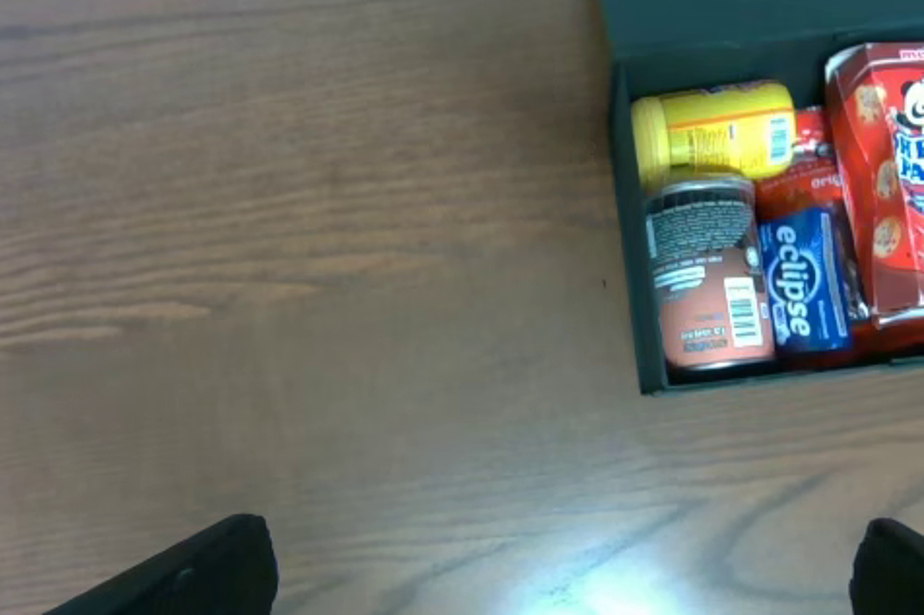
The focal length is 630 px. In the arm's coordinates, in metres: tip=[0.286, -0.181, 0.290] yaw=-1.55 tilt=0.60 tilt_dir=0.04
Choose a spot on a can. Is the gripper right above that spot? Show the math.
Can: at (701, 210)
Going straight down, the gripper lands at: (561, 450)
Error right in the picture ≈ 0.074 m
Error up in the picture ≈ 0.130 m
Picture right, in the arm's axes = (cos(yaw), sin(yaw)) = (cos(-1.55), sin(-1.55)) = (0.021, -1.000)
Picture up, in the arm's axes = (-sin(yaw), cos(yaw)) = (1.000, 0.021)
Move = error right × picture right + error up × picture up = 0.074 × (0.021, -1.000) + 0.130 × (1.000, 0.021) = (0.132, -0.071) m
Target = tip + move = (0.286, -0.181) + (0.132, -0.071) = (0.418, -0.252) m
Length of the move = √(0.132² + (-0.071)²) = 0.150 m
Lined up (within 0.02 m)? 0.150 ≥ 0.02, so no
